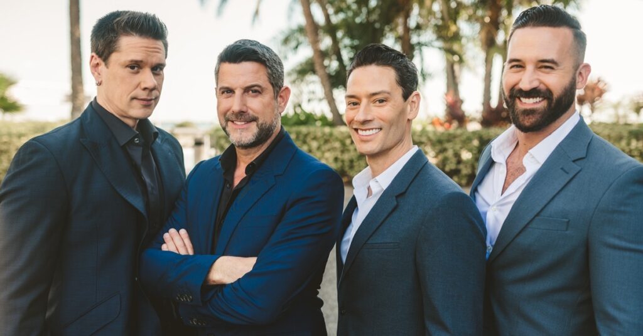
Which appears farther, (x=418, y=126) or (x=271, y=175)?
(x=418, y=126)

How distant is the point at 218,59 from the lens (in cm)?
282

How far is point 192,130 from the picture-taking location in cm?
1673

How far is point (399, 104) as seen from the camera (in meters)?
2.58

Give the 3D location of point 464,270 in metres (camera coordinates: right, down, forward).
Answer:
(0.60, 0.43, 2.15)

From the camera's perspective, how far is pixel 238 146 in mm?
2789

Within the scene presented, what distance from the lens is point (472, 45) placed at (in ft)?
81.6

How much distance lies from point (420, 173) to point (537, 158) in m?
0.54

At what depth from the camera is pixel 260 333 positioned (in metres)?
2.49

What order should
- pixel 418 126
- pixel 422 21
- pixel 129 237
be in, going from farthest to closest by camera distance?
1. pixel 422 21
2. pixel 418 126
3. pixel 129 237

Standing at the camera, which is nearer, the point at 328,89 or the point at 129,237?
the point at 129,237

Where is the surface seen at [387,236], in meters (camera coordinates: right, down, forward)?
(0.30, 0.31, 2.34)

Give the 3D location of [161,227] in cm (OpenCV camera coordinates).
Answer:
(-90, 34, 289)

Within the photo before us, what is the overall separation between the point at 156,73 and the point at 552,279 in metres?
2.24

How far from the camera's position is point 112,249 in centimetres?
253

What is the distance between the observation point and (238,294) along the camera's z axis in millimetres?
2369

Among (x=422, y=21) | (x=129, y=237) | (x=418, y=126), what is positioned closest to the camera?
(x=129, y=237)

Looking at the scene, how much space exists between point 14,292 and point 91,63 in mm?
1234

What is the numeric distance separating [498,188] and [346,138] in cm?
811

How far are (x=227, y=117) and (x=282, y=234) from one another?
0.73 meters

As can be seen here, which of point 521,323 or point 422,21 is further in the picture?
point 422,21

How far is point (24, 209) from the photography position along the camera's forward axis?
230 centimetres

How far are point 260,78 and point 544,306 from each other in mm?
1759
